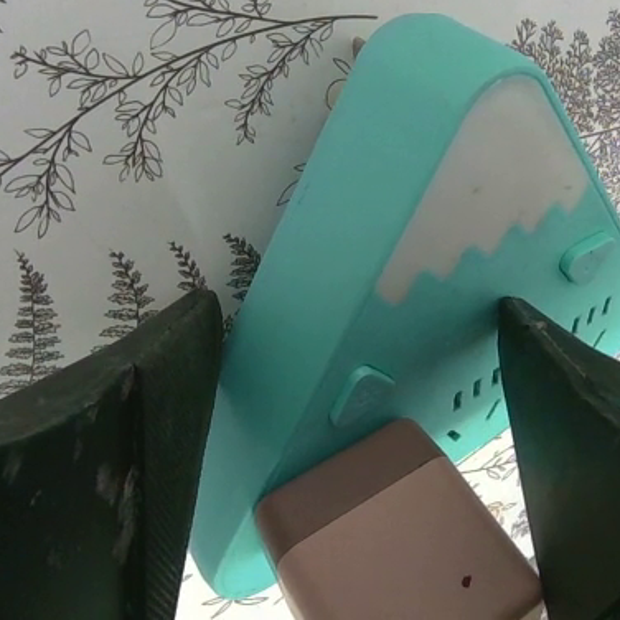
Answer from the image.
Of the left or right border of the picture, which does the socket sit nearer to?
Right
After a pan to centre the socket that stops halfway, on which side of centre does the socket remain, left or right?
Right
